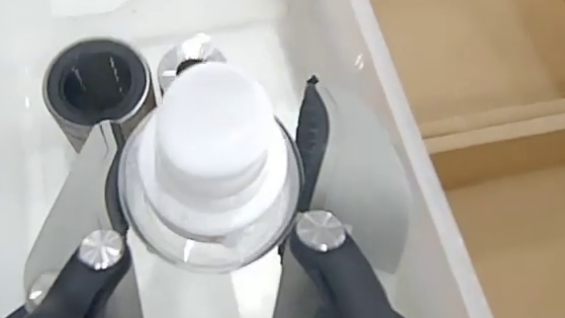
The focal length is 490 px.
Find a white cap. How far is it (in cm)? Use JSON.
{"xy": [214, 146], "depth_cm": 8.6}
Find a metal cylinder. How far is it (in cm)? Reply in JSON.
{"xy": [97, 79], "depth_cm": 25.2}
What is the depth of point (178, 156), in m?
0.086
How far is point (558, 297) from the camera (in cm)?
25.8
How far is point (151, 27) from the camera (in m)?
0.309
